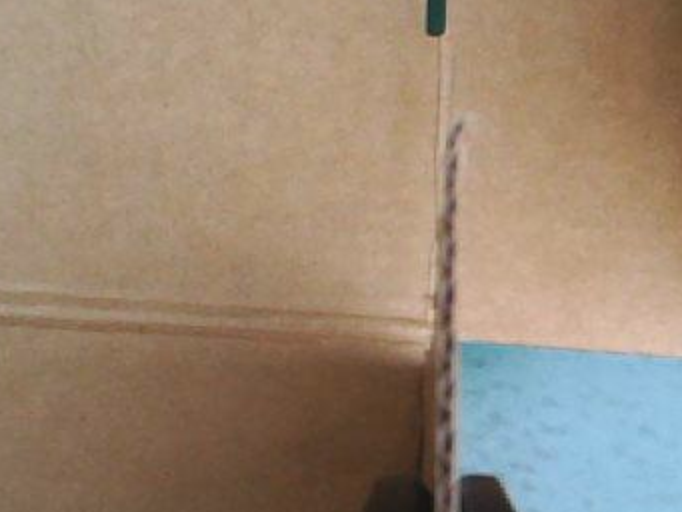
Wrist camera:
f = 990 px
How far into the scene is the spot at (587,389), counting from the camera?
28.1 centimeters

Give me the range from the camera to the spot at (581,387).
28.1 centimeters

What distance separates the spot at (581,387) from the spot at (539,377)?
1.4 centimeters

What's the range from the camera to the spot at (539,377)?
27.7 centimeters

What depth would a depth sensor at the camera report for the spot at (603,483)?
27.9 centimeters

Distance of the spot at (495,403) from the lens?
27.2 centimeters

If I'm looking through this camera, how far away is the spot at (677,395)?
29.0 centimeters

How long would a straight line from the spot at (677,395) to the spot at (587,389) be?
3.1 centimeters

